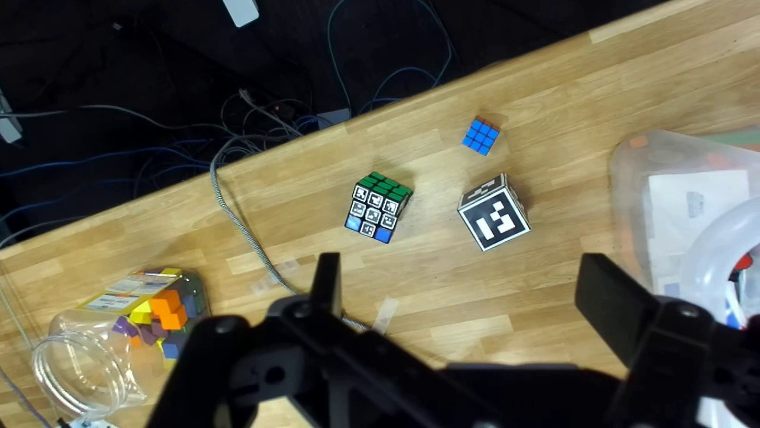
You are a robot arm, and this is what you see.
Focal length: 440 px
estimated width of the small blue-topped cube near (481, 135)	31 mm
the desk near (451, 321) / the patterned cube near (374, 210) distance	200 mm
which farther the black-and-white tagged cube near (494, 217) or the container	the black-and-white tagged cube
